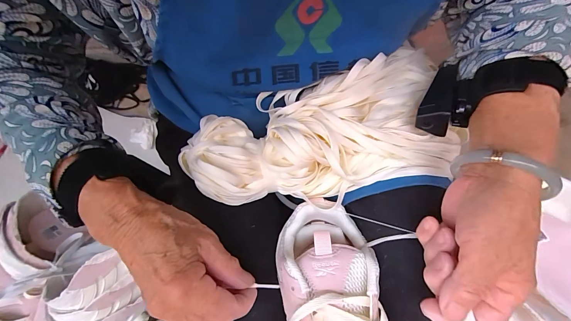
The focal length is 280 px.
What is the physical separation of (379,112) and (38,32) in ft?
1.05

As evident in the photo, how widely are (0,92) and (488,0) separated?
1.408 feet

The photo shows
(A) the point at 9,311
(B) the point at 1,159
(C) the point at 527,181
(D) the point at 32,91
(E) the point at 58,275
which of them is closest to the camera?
(C) the point at 527,181

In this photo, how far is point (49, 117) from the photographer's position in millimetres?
234

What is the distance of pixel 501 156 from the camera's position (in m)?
0.19

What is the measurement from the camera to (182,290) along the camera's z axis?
19.4 centimetres

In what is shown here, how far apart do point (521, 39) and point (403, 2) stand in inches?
3.84

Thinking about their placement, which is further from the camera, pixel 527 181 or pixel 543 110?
pixel 543 110

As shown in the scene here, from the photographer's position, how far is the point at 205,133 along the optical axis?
0.962 feet

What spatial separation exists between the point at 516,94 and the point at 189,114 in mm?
326

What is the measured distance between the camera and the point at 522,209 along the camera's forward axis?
7.08 inches

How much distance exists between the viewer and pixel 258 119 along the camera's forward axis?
345 mm

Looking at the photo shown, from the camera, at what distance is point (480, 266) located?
180 millimetres

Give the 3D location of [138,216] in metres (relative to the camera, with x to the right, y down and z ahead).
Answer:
(-0.112, 0.043, 0.217)

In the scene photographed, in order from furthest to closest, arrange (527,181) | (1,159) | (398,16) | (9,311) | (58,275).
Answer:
(1,159) > (9,311) > (58,275) > (398,16) > (527,181)

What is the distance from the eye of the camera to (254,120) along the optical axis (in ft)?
1.13

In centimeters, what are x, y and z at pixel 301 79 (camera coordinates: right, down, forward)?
(1.7, -8.6, 30.1)

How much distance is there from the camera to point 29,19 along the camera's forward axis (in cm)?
22.7

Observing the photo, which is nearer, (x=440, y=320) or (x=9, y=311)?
(x=440, y=320)

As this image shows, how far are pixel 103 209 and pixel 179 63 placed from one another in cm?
15.9

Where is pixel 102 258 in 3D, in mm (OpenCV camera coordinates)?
(-212, 113, 329)

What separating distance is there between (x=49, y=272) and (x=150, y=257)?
297mm

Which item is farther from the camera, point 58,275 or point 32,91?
point 58,275
